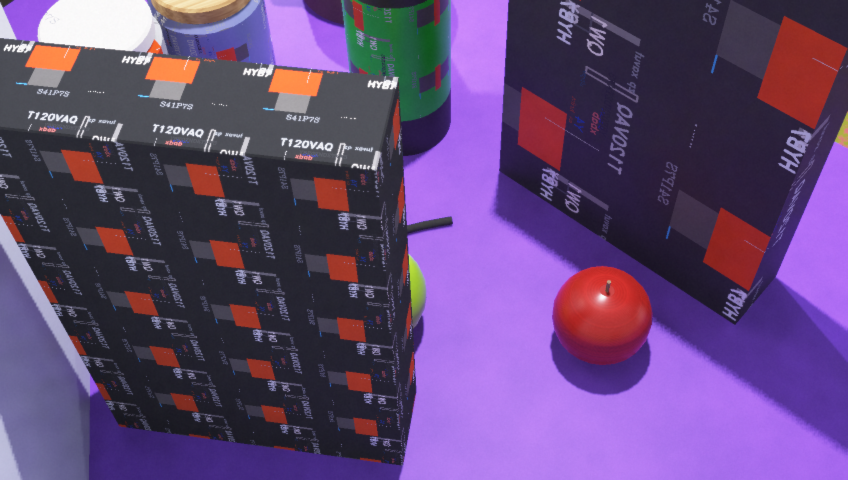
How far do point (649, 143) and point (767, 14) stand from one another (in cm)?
14.4

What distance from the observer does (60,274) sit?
1.826 ft

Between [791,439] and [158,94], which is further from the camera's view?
[791,439]

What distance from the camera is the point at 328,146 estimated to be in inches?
17.85

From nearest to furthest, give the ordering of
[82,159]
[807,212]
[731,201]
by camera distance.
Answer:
1. [82,159]
2. [731,201]
3. [807,212]

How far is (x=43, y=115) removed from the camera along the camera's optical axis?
46.7 cm

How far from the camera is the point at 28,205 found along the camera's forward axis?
0.509m

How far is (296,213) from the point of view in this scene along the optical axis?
1.575 ft

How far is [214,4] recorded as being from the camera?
78.5 cm

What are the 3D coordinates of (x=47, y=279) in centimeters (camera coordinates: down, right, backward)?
(2.1, -19.6, -56.3)

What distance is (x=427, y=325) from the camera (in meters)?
0.745

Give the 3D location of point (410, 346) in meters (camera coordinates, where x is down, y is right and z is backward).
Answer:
(0.064, -0.008, -0.648)

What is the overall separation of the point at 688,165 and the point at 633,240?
10.4 cm

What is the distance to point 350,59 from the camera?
781 millimetres

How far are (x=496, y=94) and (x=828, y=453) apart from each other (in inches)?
14.56

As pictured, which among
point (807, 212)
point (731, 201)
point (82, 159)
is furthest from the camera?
point (807, 212)

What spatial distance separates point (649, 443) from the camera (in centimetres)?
69.0

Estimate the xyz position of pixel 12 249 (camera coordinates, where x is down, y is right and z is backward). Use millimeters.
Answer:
(5, -226, -596)

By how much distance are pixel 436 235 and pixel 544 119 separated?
11.9 centimetres

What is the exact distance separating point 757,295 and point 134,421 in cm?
42.4

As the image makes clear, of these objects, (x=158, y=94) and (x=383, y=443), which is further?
(x=383, y=443)

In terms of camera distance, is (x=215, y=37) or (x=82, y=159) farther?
(x=215, y=37)

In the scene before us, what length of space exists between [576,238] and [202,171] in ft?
1.250
